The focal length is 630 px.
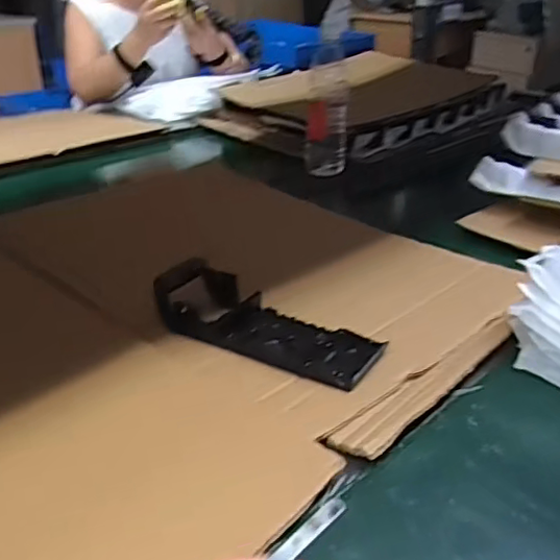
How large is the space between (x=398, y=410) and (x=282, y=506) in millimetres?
132

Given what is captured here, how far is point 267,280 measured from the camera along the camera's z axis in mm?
821

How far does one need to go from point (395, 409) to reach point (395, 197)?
81.6 cm

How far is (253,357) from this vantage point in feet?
1.807

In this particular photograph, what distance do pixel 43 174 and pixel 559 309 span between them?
2.962ft

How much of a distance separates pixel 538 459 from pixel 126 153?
3.324ft

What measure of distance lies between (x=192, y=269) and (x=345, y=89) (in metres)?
0.533

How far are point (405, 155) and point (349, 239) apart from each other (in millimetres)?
461

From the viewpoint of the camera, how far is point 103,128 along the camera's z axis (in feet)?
4.706

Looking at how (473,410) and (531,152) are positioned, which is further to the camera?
(531,152)

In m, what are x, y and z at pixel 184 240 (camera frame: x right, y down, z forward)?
(-0.134, -0.054, 0.883)

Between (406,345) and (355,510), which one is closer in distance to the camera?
(355,510)

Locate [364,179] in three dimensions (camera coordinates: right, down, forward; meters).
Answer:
(0.152, -0.179, 1.160)

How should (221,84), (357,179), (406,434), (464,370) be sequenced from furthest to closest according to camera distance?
1. (221,84)
2. (357,179)
3. (464,370)
4. (406,434)

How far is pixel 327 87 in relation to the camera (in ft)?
3.366

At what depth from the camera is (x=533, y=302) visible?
55.6 centimetres

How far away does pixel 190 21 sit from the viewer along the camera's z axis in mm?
1533

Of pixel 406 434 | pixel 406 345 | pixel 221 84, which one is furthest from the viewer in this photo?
pixel 221 84

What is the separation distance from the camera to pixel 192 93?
1.474m

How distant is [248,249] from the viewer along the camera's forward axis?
34.16 inches

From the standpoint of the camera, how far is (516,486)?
0.455 meters

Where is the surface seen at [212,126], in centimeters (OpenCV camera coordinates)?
(-14.7, -32.8, 138.5)
